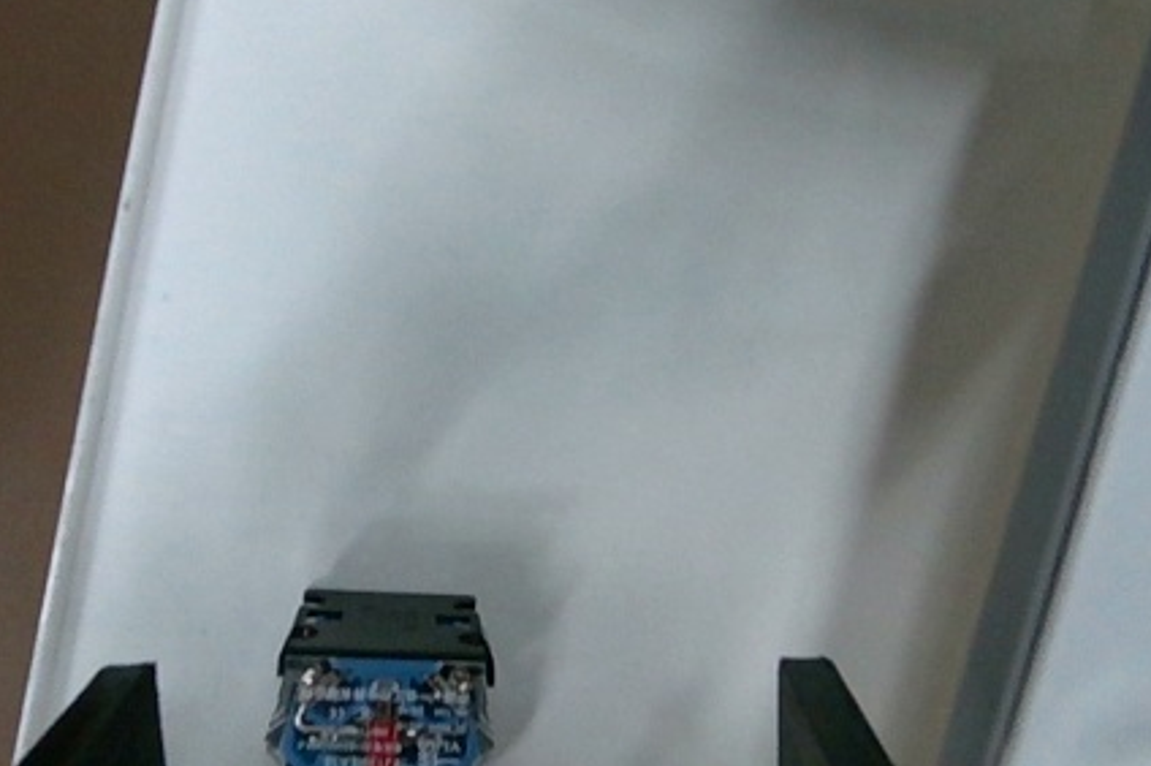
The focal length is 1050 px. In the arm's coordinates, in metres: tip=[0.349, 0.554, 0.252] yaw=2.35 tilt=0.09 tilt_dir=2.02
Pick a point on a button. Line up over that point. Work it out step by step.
Button: at (378, 737)
Going straight down, the gripper lands at: (467, 627)
Gap right in the image: about -0.015 m
Gap up in the image: about -0.012 m
Image right, in the arm's axes = (cos(yaw), sin(yaw)) = (cos(2.35), sin(2.35)) = (-0.703, 0.711)
Image up, in the arm's axes = (-sin(yaw), cos(yaw)) = (-0.711, -0.703)
Move = gap right * image right + gap up * image up = -0.015 * (-0.703, 0.711) + (-0.012) * (-0.711, -0.703) = (0.019, -0.002) m
New position = tip + move = (0.349, 0.554) + (0.019, -0.002) = (0.368, 0.552) m
Distance to move = sqrt(0.019^2 + (-0.002)^2) = 0.019 m
Lined up to begin with (within 0.02 m)? 0.019 < 0.02, so yes
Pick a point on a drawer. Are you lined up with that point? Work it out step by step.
Drawer: at (166, 158)
Going straight down, the gripper lands at: (467, 627)
Gap right in the image: about -0.049 m
Gap up in the image: about 0.081 m
Image right, in the arm's axes = (cos(yaw), sin(yaw)) = (cos(2.35), sin(2.35)) = (-0.703, 0.711)
Image up, in the arm's axes = (-sin(yaw), cos(yaw)) = (-0.711, -0.703)
Move = gap right * image right + gap up * image up = -0.049 * (-0.703, 0.711) + 0.081 * (-0.711, -0.703) = (-0.023, -0.092) m
New position = tip + move = (0.349, 0.554) + (-0.023, -0.092) = (0.326, 0.462) m
Distance to move = sqrt((-0.023)^2 + (-0.092)^2) = 0.095 m
Lined up (within 0.02 m)? 0.095 >= 0.02, so no
